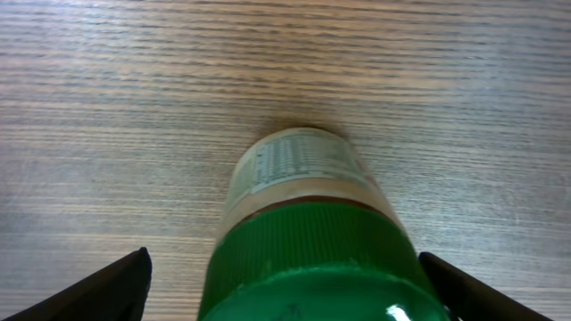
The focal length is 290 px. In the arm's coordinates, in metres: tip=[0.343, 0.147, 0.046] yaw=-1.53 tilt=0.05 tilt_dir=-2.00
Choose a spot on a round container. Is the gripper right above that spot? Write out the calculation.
Round container: at (314, 259)
Spot straight below the gripper: (278, 178)
Gap right in the image ≈ 0.007 m
Gap up in the image ≈ 0.023 m (as if seen from straight overhead; perspective puts the point's pixel below the landing spot)
Image right, in the arm's axes = (cos(yaw), sin(yaw)) = (cos(-1.53), sin(-1.53)) = (0.041, -0.999)
Image up, in the arm's axes = (-sin(yaw), cos(yaw)) = (0.999, 0.041)
Move = gap right × image right + gap up × image up = 0.007 × (0.041, -0.999) + 0.023 × (0.999, 0.041) = (0.023, -0.006) m
New position = tip + move = (0.343, 0.147) + (0.023, -0.006) = (0.366, 0.141) m
Length of the move = √(0.023² + (-0.006)²) = 0.024 m
Lined up (within 0.02 m)? 0.024 ≥ 0.02, so no
